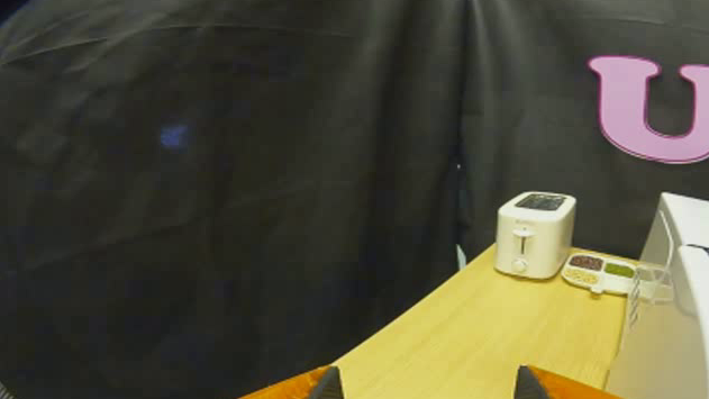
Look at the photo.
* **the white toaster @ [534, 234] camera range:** 58 cm
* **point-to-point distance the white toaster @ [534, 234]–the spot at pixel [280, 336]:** 54 cm
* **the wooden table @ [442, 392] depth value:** 36 cm
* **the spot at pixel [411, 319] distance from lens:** 53 cm
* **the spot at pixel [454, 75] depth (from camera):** 82 cm
